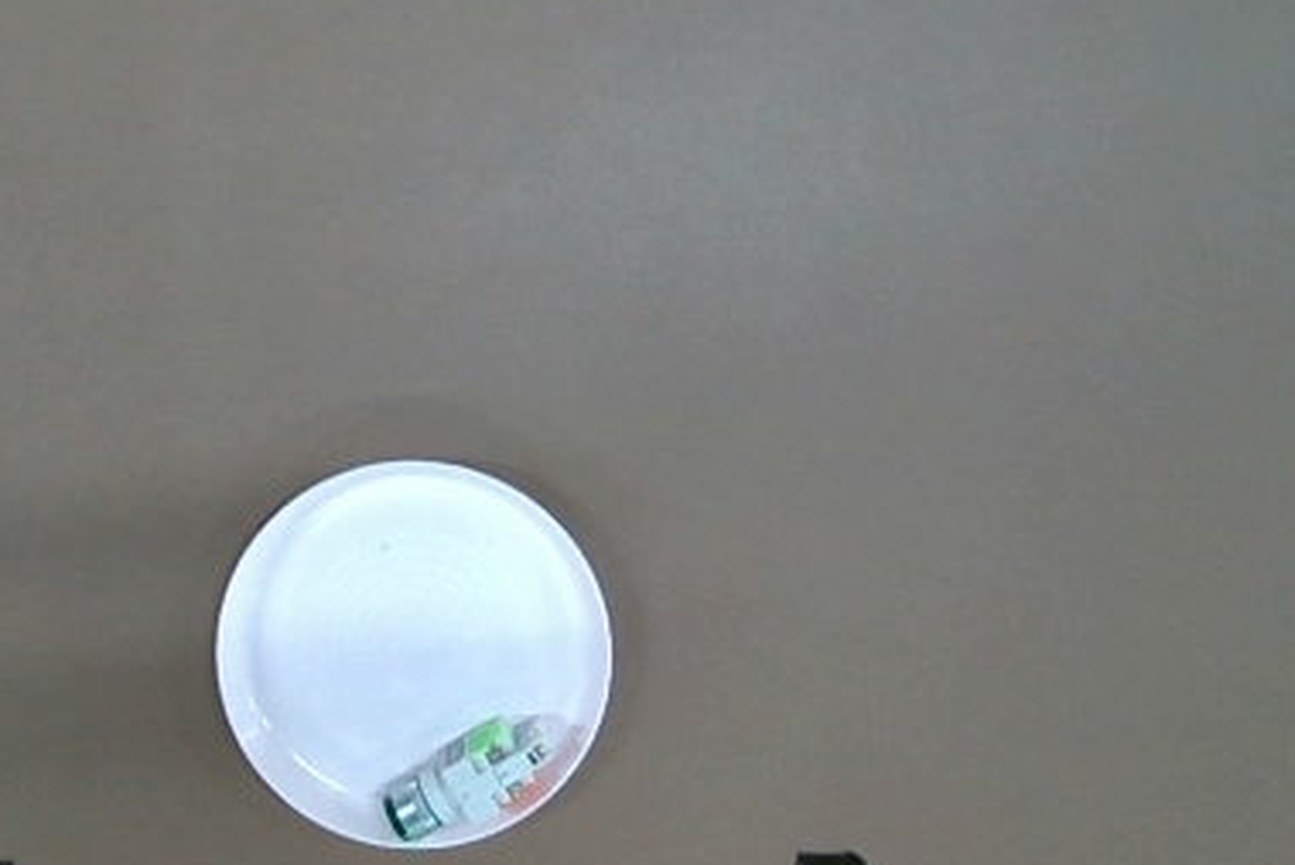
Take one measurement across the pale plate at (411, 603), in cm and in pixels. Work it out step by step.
Actual size: about 18.4 cm
Opposite edges: (216, 656), (609, 656)
Apparent size = 609 - 216 = 393 px
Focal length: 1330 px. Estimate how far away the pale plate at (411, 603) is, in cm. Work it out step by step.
Distance from the camera = focal length * actual size / apparent size = 1330 * 18.4 / 393 = 62.3 cm
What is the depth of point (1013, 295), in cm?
61.7
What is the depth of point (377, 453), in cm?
62.6
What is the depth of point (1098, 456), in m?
0.622
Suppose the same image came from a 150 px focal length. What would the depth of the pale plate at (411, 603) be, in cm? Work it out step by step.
Distance from the camera = focal length * actual size / apparent size = 150 * 18.4 / 393 = 7.0 cm
